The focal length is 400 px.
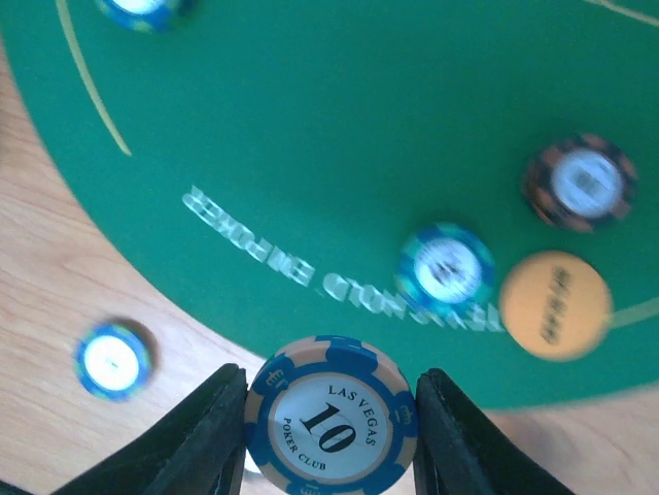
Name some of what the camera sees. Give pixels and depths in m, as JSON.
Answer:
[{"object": "blue chip", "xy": [332, 407], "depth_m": 0.089}]

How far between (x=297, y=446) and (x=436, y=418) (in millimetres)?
34

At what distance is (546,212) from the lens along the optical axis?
0.591 feet

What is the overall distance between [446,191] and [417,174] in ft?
0.052

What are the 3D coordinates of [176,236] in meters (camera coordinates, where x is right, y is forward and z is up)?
(-0.077, 0.201, 0.005)

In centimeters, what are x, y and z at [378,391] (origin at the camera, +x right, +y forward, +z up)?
(1.0, 8.7, -3.1)

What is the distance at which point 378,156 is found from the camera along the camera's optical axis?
0.631 feet

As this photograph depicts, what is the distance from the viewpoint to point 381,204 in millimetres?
194

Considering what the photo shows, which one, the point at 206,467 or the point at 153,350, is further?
the point at 153,350

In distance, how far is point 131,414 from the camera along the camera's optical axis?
8.30 inches

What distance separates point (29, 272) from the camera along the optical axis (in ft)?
0.686

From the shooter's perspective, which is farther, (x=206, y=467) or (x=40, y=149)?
(x=40, y=149)

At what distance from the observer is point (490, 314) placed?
194 millimetres

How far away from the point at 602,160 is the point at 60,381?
0.940 feet

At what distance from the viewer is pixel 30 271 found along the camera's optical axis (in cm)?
20.9

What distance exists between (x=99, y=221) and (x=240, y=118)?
8.9cm

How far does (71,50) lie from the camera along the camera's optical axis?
19.8cm
